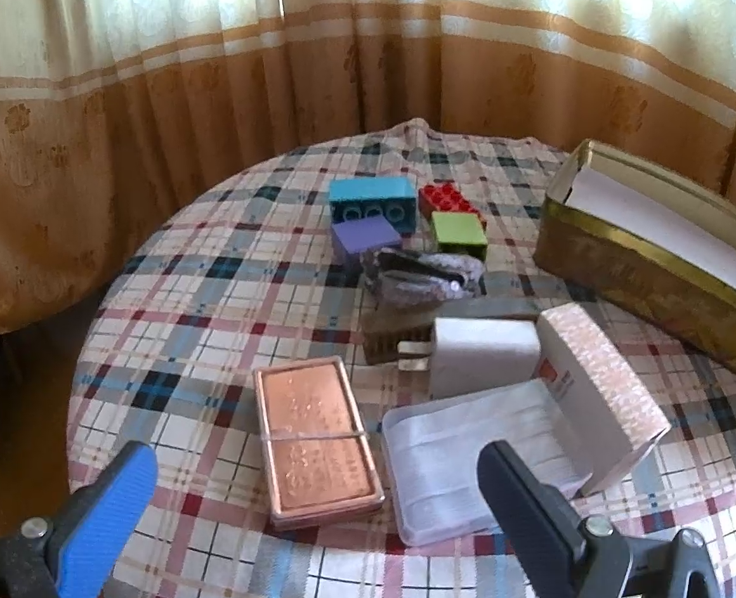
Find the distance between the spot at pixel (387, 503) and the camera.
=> Approx. 13.8 cm
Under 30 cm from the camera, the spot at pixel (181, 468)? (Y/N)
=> Y
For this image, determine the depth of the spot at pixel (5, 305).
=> Approx. 65.3 cm
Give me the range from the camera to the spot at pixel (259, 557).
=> Approx. 11.4 cm
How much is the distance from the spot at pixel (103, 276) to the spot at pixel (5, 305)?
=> Approx. 37.5 cm
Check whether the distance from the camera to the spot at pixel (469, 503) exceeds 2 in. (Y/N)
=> Y
